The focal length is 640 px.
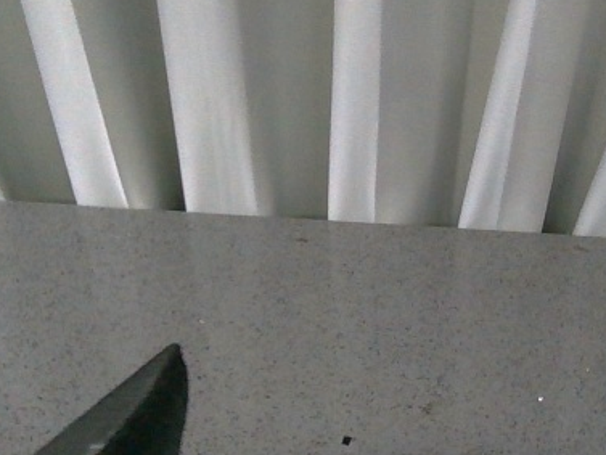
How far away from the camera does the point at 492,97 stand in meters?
0.562

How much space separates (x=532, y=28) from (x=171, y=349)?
49.4 cm

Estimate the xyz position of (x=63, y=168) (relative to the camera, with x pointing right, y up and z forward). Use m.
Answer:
(-0.255, 0.064, 0.715)

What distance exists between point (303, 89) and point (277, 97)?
26 millimetres

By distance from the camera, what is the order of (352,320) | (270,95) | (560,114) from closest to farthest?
(352,320) → (560,114) → (270,95)

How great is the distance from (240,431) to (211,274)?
0.189 m

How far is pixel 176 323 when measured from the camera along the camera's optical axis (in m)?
0.535

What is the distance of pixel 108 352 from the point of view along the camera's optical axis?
509 mm

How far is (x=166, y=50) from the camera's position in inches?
23.27

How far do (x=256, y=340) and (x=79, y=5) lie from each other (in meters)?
0.320

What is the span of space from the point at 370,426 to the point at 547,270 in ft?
0.826

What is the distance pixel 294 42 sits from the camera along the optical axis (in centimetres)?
59.9

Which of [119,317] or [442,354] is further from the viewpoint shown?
[119,317]

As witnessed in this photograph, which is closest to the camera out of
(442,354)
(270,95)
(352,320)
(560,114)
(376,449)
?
(376,449)

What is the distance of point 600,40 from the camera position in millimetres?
550

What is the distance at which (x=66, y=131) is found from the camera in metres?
0.658

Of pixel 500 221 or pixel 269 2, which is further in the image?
pixel 500 221

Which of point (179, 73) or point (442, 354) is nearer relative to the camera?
point (442, 354)

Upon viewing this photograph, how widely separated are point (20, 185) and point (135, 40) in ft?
0.771

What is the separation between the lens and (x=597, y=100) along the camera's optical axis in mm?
582

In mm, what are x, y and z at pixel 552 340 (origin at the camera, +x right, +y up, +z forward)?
(201, -91, 499)

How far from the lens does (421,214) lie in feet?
2.191

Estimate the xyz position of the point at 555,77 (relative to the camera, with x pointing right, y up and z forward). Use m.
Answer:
(0.220, 0.130, 0.540)
